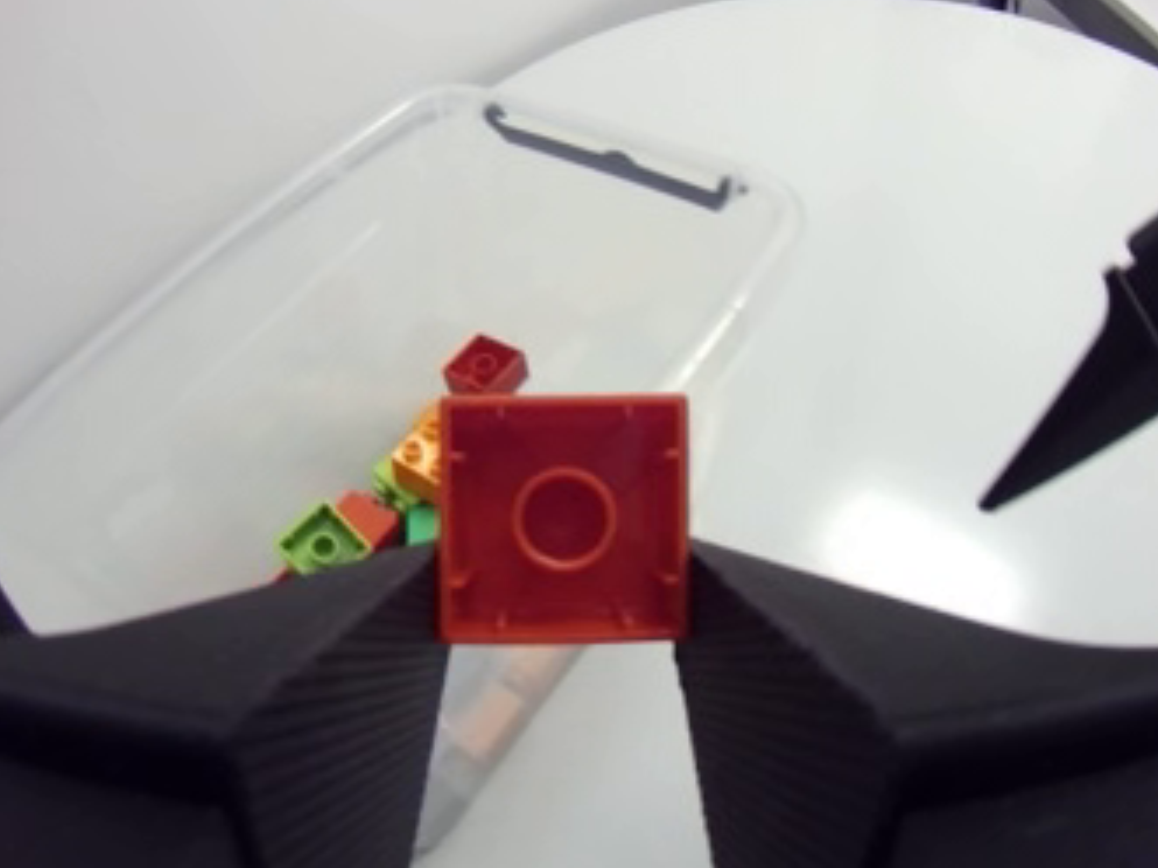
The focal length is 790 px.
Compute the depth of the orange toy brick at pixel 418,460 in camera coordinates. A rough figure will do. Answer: It's about 15 inches away.
